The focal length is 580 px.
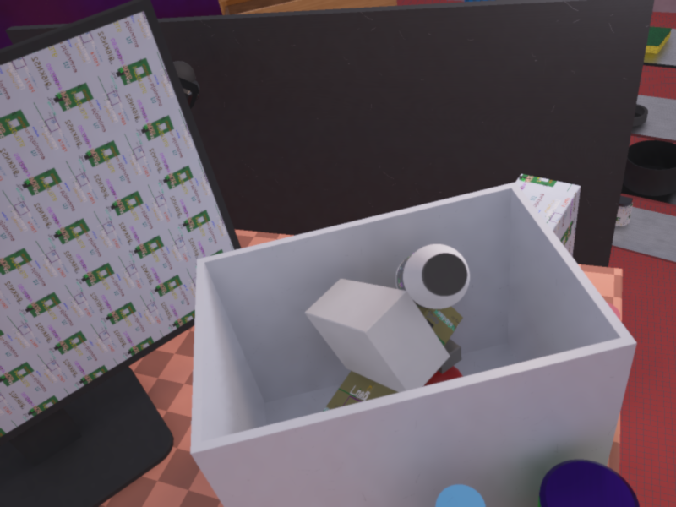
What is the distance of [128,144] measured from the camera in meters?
0.536

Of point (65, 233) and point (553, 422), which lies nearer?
point (553, 422)

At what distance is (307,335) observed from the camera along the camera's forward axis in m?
0.608

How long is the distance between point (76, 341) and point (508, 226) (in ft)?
1.463

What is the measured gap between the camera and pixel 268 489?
0.421 m

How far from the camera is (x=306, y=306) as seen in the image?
581 mm

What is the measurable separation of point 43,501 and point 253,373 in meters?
0.253

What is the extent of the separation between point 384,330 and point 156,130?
28.9 centimetres

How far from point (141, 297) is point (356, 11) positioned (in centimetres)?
62.0

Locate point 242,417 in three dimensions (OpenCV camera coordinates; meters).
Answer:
(-0.086, 0.149, 0.531)

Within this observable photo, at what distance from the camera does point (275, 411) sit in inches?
25.74

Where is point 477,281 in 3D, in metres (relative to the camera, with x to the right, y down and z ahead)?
(0.144, 0.029, 0.600)

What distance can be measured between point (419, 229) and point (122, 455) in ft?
1.327

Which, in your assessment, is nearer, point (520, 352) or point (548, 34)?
point (520, 352)

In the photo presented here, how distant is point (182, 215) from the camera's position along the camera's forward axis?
0.605 metres

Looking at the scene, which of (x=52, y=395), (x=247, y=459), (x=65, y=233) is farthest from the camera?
(x=52, y=395)

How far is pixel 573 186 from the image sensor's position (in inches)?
24.40

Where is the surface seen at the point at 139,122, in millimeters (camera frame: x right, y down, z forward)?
(-181, -120, 533)

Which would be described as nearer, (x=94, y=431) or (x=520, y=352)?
(x=520, y=352)

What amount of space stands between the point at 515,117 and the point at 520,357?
1.679 ft

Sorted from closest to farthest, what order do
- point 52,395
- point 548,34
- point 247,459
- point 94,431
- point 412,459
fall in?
1. point 247,459
2. point 412,459
3. point 52,395
4. point 94,431
5. point 548,34

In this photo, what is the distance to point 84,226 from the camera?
0.546 meters

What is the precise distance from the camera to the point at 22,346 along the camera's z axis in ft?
1.843
